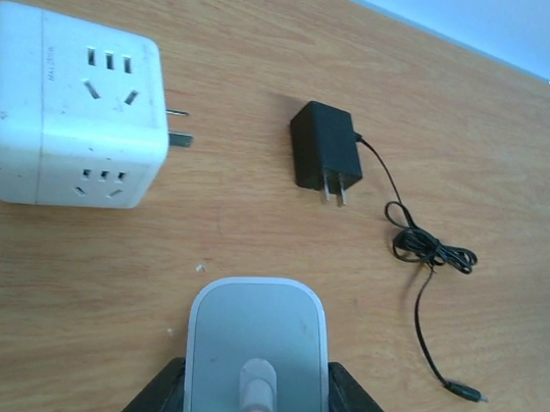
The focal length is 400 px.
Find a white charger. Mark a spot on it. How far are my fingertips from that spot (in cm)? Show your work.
Where the fingertips would meet: pixel (256, 383), depth ≈ 9.5 cm
White charger: pixel (79, 137), depth ≈ 13.1 cm
Ahead = object depth - fingertip depth = 13.1 - 9.5 = 3.6 cm
Right of the fingertips ≈ -5.8 cm
Down from the fingertips ≈ -6.8 cm
Total distance = √(ahead² + right² + down²) = √(3.6² + (-5.8)² + (-6.8)²) = 9.6 cm
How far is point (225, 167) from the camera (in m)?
0.23
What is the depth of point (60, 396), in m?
0.15
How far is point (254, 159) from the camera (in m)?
0.24
